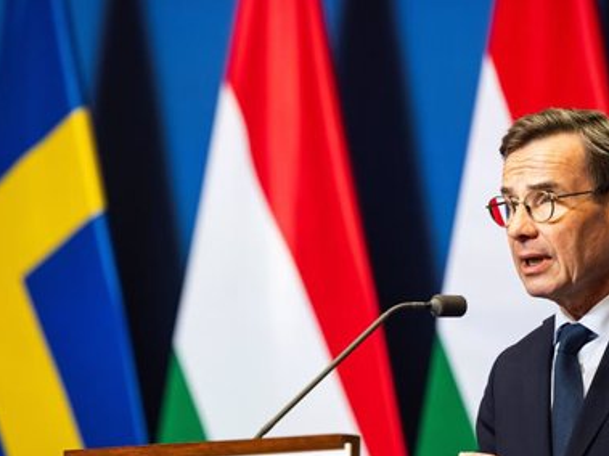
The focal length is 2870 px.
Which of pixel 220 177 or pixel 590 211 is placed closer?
pixel 590 211

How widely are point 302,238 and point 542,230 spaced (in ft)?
8.13

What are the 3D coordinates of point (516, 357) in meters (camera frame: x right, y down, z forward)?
(0.40, 0.24, 5.39)

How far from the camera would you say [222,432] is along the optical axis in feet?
25.0

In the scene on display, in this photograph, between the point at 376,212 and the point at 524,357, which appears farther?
the point at 376,212

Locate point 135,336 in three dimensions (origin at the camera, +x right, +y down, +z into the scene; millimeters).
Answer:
(-514, 331, 8749)

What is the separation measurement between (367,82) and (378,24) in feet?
0.58

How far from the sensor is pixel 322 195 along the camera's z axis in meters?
7.65

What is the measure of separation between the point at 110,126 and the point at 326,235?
1.58 m

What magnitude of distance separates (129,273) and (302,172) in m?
1.28

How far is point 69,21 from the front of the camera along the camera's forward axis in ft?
27.8

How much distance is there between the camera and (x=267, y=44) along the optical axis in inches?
312

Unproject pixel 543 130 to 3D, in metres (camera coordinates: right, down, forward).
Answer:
(0.44, -0.18, 5.30)

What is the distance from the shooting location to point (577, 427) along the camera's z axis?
4.81m

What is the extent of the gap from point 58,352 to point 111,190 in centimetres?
99

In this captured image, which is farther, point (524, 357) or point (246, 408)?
point (246, 408)

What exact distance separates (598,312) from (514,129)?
425mm

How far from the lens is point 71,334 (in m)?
8.02

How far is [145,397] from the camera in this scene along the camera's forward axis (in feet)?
28.2

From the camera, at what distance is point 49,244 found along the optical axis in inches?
323

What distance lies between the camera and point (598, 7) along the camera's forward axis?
7614 millimetres
